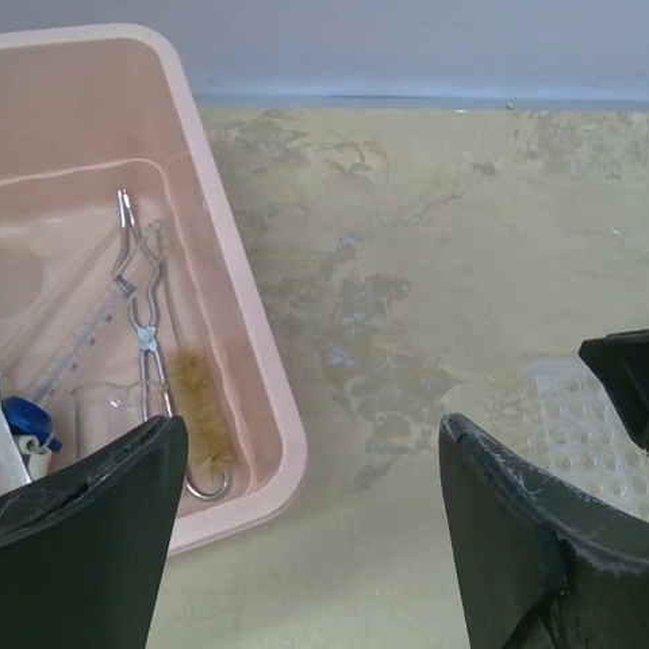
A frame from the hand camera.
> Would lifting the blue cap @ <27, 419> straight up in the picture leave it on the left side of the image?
yes
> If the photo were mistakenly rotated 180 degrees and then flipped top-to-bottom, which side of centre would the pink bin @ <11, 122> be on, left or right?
right
